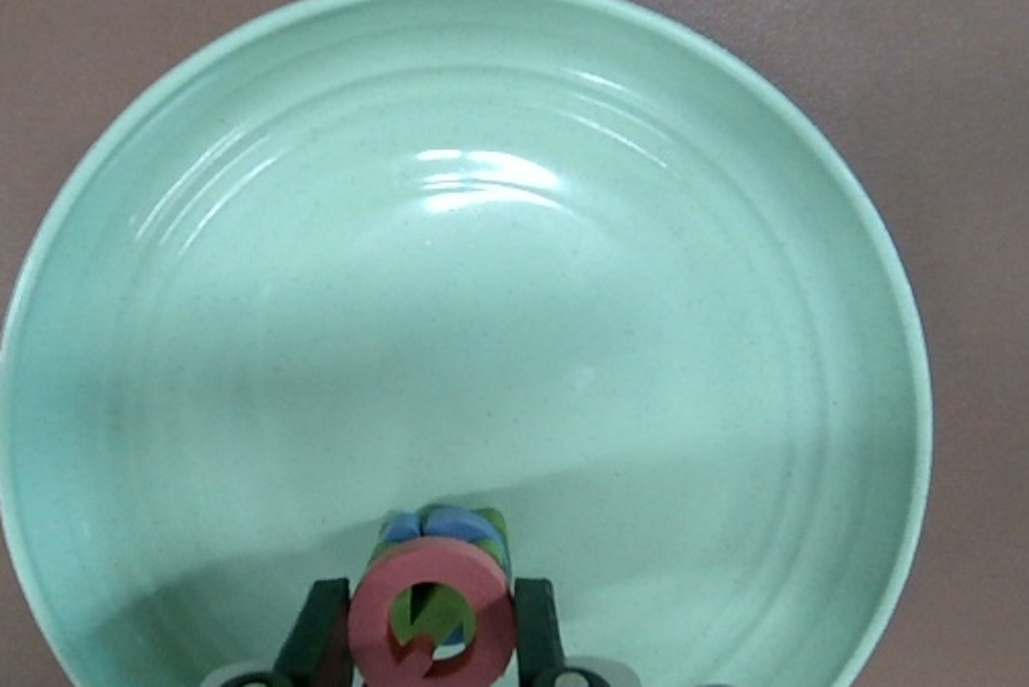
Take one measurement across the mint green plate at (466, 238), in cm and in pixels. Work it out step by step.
Real size: about 18.6 cm
Edge pixels: (4, 339), (924, 356)
Size in pixels = sqrt((924 - 4)^2 + (356 - 339)^2) = 920 px
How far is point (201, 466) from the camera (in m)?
0.187
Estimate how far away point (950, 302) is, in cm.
18.6
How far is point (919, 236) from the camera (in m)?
0.184
